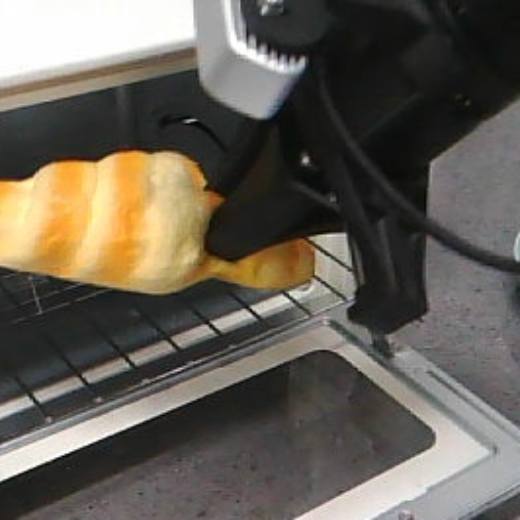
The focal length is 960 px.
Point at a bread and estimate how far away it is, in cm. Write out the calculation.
Location: (120, 221)
Opposite edges: (126, 151), (126, 288)
Size in pixels = 288 - 151 = 137 px
Physical size ≈ 5.2 cm
Distance = focal length · physical size / size in pixels = 960 · 5.2 / 137 = 36.4 cm
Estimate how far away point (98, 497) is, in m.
0.457
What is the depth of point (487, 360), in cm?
55.6
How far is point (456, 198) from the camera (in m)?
0.724
